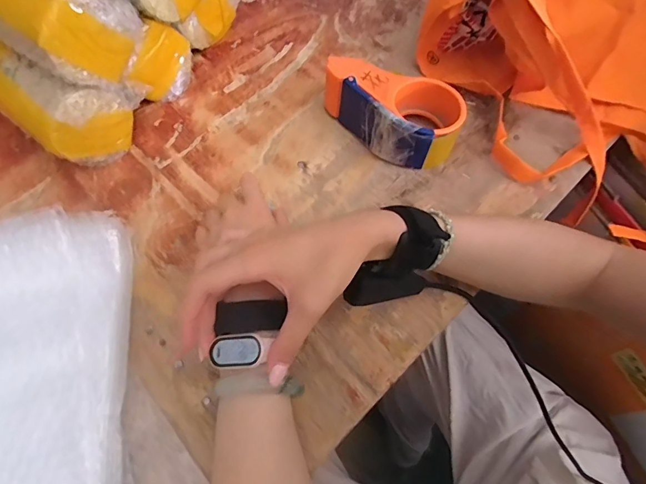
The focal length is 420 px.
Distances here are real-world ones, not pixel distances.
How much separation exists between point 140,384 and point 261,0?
0.526m

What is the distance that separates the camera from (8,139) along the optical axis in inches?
19.70

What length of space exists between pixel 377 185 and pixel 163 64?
29.2cm

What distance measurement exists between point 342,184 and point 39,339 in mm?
307

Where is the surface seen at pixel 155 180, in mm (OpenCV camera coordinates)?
(-186, -68, 462)

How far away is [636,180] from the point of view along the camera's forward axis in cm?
49.4

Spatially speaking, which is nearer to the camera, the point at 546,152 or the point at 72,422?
the point at 72,422

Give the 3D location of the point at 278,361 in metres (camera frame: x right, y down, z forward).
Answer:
(-0.031, 0.082, 0.287)

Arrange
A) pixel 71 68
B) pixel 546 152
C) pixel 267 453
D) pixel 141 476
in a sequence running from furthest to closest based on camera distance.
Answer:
pixel 546 152 → pixel 71 68 → pixel 141 476 → pixel 267 453

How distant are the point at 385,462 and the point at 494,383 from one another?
50.5 centimetres

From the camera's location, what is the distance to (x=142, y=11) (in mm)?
431

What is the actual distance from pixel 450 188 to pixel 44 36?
0.410 meters

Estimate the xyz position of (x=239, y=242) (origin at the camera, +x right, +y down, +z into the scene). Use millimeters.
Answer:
(-66, 0, 326)

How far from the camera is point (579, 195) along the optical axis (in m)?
0.521

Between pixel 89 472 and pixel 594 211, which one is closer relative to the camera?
pixel 89 472

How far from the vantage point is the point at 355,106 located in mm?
447

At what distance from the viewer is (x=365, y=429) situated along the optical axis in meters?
0.975

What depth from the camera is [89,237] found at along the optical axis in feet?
1.216

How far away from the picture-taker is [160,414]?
1.163 feet

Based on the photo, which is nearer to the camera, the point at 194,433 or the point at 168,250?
the point at 194,433

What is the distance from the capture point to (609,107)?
0.473m

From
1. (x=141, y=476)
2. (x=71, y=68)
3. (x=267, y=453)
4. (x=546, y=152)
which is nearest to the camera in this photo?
(x=267, y=453)

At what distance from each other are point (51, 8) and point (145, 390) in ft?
1.116
